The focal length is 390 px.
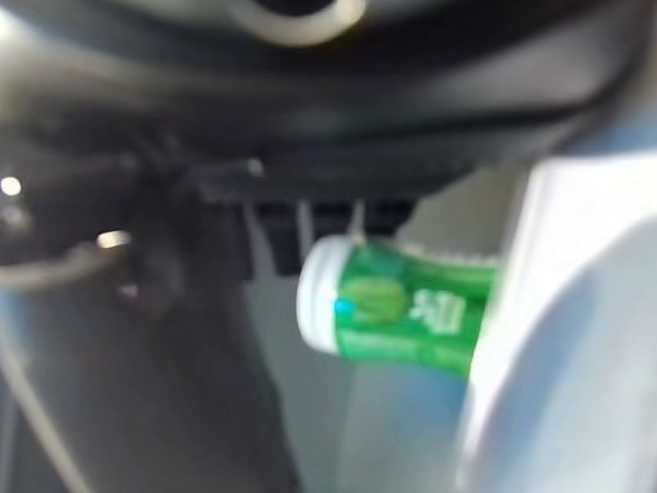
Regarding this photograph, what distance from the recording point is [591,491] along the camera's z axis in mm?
69

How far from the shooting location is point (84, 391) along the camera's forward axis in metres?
0.060

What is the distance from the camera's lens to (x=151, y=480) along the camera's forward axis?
67 millimetres

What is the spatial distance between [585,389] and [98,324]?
8.6 cm

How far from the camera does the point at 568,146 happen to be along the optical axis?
0.244 feet

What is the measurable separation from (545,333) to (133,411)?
0.077 metres

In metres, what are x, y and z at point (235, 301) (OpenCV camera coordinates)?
(-0.018, 0.011, 0.074)

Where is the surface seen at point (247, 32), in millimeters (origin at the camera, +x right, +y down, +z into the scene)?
(-10, -26, 49)

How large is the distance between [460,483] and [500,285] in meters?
0.045

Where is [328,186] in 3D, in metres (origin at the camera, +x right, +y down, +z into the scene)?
(0.000, -0.010, 0.066)

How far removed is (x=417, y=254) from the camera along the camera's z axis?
0.114m

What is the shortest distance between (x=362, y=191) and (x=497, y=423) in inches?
2.17

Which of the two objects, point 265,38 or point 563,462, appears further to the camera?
point 563,462

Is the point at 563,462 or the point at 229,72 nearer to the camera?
the point at 229,72

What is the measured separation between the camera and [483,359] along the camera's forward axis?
0.065 m

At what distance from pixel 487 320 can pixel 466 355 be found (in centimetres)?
4.4

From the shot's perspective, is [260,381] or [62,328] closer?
[62,328]

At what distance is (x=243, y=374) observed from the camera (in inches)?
2.93

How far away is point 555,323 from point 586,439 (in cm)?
2.2

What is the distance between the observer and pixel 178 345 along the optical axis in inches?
2.53

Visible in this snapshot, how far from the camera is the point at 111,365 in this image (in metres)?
0.060
